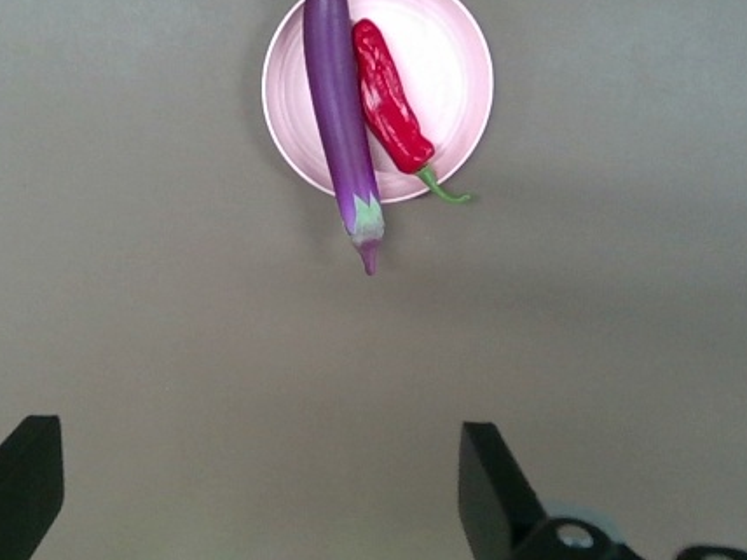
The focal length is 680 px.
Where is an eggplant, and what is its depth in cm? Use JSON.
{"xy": [327, 25], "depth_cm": 53.7}
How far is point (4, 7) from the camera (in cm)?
58.2
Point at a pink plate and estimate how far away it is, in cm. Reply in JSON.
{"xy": [435, 40], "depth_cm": 59.1}
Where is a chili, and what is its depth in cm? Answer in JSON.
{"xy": [390, 116], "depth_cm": 56.6}
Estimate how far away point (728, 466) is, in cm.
68.6
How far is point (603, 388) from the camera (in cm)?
66.5
